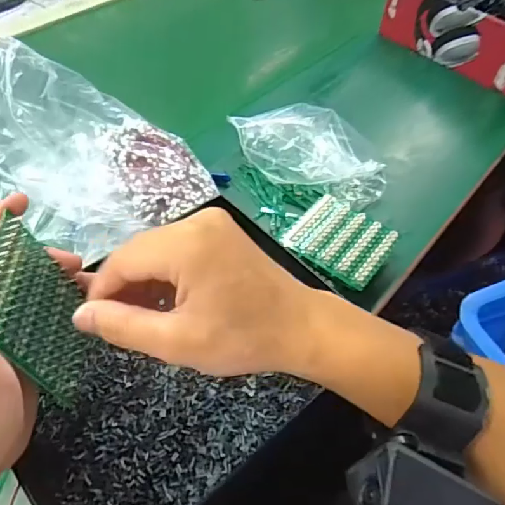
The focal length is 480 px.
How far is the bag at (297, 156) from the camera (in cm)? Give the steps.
Edge pixels: (227, 120), (384, 172)
Real size: about 18.4 cm
Apparent size = sqrt((384 - 227)^2 + (172 - 120)^2) = 165 px
Distance = focal length * real size / apparent size = 480 * 18.4 / 165 = 53.5 cm
